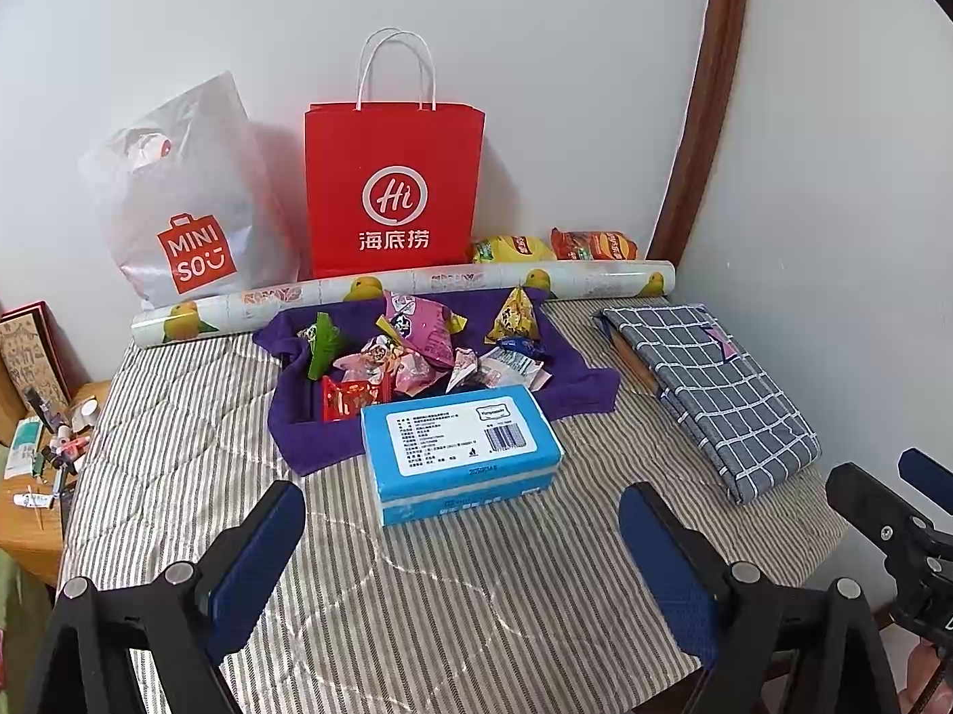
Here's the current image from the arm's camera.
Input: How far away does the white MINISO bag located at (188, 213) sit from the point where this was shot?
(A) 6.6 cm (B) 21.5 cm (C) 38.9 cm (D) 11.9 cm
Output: C
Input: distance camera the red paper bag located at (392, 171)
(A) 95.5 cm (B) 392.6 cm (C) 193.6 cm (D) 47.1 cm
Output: D
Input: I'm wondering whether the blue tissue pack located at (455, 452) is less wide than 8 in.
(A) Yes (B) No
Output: A
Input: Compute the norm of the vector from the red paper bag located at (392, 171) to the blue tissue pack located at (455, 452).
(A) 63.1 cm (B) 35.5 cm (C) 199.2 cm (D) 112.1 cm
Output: B
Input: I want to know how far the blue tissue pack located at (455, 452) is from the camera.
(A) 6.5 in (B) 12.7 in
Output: B
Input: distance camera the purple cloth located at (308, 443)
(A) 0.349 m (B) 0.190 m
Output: A
